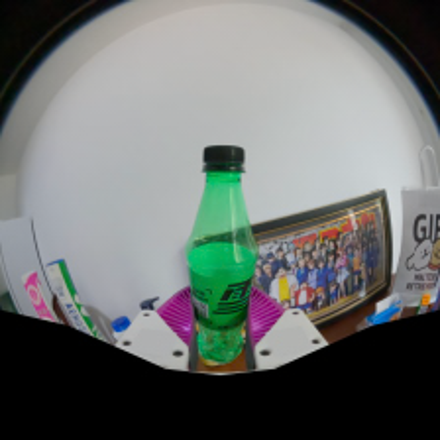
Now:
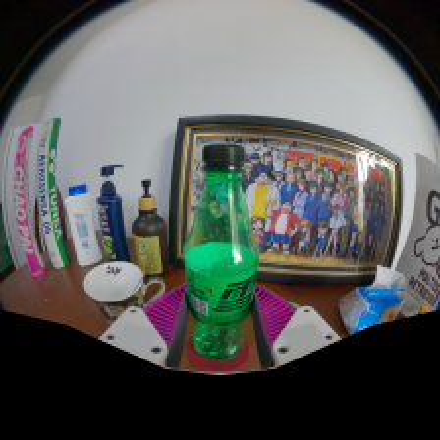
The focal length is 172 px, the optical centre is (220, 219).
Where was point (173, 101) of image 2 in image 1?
[172, 211]
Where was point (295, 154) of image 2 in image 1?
[301, 240]
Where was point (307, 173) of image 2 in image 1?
[313, 253]
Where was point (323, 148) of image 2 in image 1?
[321, 225]
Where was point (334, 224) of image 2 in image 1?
[341, 279]
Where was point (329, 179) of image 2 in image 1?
[330, 249]
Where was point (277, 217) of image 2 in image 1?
[299, 294]
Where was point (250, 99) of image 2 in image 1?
[247, 194]
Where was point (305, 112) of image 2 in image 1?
[298, 190]
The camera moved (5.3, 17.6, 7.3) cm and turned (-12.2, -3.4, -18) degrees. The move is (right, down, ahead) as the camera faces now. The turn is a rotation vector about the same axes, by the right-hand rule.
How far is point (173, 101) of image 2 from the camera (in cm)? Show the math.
Match in image 1: (172, 211)
Lens distortion: too large to triangulate
Depth ≈ 38.6 cm
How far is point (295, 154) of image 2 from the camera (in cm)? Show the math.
Match in image 1: (301, 240)
Lens distortion: too large to triangulate
Depth ≈ 32.5 cm
